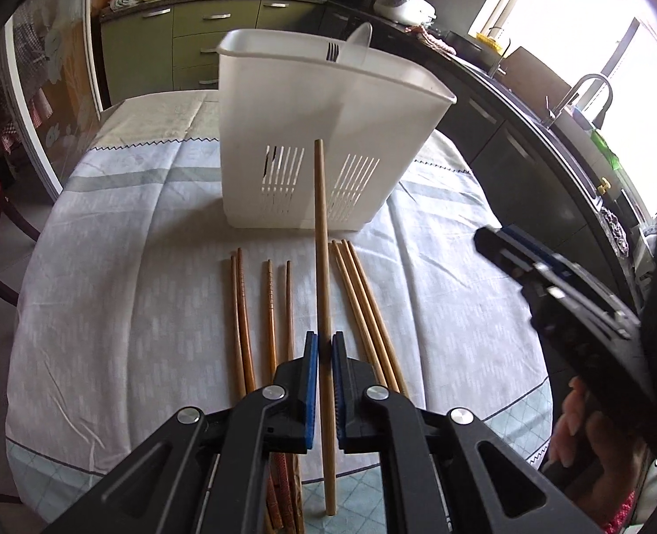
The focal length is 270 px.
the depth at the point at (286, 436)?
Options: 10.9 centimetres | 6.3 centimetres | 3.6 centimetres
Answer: 6.3 centimetres
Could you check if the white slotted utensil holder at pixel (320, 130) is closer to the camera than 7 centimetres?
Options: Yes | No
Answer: No
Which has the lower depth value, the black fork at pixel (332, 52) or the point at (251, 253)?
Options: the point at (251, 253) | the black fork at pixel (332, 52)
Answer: the black fork at pixel (332, 52)
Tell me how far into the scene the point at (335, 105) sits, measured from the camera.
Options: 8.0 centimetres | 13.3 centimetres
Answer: 13.3 centimetres
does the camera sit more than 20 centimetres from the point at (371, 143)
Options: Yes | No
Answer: No
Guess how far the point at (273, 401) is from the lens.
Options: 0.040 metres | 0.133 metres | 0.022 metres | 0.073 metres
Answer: 0.073 metres
